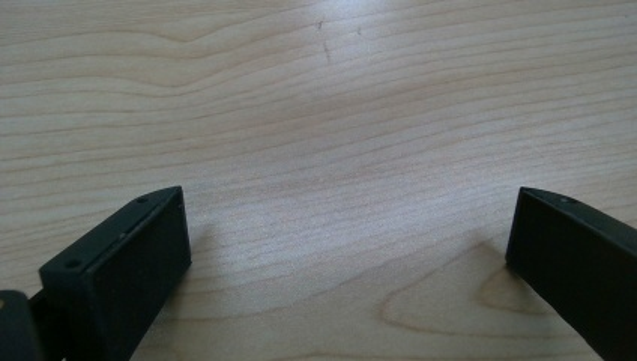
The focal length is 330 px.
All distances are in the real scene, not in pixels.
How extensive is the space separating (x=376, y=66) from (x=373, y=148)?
3.8 cm

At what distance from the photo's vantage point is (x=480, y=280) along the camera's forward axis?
93 mm

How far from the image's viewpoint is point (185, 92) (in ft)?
0.402

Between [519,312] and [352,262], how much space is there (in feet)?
0.155

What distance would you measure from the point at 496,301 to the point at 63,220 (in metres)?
0.131

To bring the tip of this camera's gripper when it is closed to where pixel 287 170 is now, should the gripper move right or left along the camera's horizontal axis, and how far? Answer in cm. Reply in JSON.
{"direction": "left", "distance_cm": 2.0}

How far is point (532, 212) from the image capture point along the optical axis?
77 millimetres

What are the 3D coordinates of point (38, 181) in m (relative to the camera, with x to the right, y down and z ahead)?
(-0.092, 0.000, 0.106)

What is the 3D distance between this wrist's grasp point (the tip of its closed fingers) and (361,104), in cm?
3.7

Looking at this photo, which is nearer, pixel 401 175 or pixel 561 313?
pixel 561 313

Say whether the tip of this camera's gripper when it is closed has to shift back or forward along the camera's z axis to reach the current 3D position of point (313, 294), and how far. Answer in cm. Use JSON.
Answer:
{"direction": "back", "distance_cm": 2.3}

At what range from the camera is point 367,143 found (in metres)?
0.113

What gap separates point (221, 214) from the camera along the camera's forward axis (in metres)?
0.101

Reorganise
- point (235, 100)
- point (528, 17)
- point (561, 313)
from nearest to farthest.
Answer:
point (561, 313), point (235, 100), point (528, 17)

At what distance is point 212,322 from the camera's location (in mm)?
88

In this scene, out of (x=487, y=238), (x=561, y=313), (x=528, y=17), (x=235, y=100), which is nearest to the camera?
(x=561, y=313)

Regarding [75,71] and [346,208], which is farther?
[75,71]

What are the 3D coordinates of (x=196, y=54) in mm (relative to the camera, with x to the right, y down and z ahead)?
(-50, -51, 131)

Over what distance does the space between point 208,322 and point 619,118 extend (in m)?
0.155

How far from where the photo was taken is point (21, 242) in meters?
0.097

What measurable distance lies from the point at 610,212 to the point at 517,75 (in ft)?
0.192

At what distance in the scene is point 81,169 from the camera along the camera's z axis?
10.8 cm

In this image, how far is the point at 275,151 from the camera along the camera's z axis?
0.365ft

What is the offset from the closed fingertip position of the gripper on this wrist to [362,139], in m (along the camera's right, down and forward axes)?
(0.006, -0.022, 0.000)

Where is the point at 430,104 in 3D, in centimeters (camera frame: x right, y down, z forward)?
(4.1, -2.8, 12.0)

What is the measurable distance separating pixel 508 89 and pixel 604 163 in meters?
0.040

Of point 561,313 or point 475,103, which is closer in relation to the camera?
point 561,313
